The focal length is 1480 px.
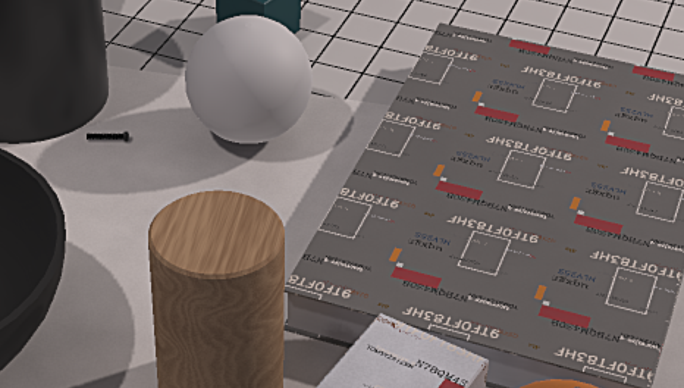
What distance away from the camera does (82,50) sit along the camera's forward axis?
0.66m

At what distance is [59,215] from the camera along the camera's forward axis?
544 mm

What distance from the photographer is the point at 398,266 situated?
0.57 metres

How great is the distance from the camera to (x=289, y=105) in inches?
25.27

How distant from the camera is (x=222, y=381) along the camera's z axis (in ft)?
1.69

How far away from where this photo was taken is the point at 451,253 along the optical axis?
582 mm

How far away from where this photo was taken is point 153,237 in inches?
19.64

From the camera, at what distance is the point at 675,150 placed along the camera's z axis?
640 millimetres

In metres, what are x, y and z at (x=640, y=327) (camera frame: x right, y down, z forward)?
(0.111, 0.049, 0.553)

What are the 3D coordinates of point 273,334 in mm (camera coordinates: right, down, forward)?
(-24, 49, 516)

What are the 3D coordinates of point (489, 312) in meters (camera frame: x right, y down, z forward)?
(0.055, 0.044, 0.556)

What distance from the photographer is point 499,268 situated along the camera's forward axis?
57.6 centimetres
